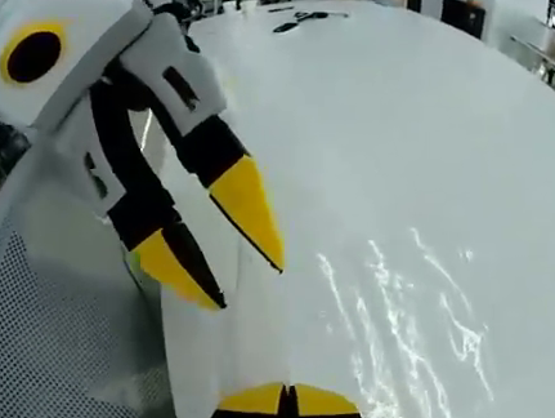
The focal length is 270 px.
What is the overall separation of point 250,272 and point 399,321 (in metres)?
0.13

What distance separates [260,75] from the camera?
476mm

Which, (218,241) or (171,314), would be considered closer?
(171,314)

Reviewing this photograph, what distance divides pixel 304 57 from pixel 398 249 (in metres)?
0.48

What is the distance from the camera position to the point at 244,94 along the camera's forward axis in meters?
0.43

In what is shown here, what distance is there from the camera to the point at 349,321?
18.4cm

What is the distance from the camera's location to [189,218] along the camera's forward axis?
0.878 feet

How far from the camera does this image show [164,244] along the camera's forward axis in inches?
4.45

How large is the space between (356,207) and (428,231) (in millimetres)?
73

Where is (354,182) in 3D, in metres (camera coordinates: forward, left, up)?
(0.271, -0.079, 0.029)

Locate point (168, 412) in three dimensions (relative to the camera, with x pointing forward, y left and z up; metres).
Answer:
(0.162, 0.092, -0.160)

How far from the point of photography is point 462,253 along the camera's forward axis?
8.10 inches

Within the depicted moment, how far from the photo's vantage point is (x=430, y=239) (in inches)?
8.63

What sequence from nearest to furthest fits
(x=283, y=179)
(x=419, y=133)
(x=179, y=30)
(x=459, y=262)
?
(x=179, y=30)
(x=459, y=262)
(x=283, y=179)
(x=419, y=133)

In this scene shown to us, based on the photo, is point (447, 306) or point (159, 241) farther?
point (447, 306)

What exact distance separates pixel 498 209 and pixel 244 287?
284 millimetres

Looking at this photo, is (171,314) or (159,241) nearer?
(159,241)

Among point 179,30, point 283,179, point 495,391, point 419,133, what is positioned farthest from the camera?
point 419,133

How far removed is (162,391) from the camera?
17.3 centimetres

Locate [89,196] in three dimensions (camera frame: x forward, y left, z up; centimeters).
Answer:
(10.8, 9.0, 0.9)

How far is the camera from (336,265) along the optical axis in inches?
8.50

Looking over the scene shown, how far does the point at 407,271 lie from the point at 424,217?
0.06 m

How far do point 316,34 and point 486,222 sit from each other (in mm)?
679
